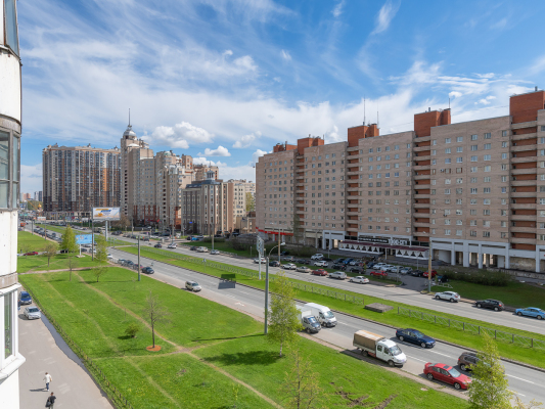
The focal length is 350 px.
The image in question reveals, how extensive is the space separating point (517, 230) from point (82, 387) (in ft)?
236

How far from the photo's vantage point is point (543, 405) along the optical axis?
20.7 meters

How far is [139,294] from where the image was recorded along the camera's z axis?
4391 centimetres

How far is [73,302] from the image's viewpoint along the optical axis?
40.4 metres

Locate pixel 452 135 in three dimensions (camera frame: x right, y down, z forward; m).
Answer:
(36.77, -14.17, 72.94)

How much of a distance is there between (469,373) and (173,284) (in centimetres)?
3876

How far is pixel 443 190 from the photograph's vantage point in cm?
7439

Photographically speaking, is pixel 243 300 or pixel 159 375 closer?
pixel 159 375

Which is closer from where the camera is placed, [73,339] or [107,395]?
[107,395]

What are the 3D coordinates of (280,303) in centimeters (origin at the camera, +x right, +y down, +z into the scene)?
(60, 778, 2736)

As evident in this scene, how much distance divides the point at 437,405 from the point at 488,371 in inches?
235

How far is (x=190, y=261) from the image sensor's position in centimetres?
7210

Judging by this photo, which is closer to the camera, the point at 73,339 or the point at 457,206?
the point at 73,339

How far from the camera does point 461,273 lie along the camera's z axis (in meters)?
58.0

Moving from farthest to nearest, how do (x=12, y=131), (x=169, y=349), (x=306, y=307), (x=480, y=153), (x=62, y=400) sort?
(x=480, y=153) → (x=306, y=307) → (x=169, y=349) → (x=62, y=400) → (x=12, y=131)

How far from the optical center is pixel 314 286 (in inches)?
1943

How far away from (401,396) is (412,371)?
4.70 m

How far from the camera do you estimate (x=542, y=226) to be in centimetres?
6230

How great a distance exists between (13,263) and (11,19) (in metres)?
4.86

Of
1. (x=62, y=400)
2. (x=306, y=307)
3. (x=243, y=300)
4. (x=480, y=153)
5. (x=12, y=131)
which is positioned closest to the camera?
(x=12, y=131)

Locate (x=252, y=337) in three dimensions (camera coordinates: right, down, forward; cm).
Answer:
(-186, 1180, 3056)

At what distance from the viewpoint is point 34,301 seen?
4093cm

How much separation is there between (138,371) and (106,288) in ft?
91.4
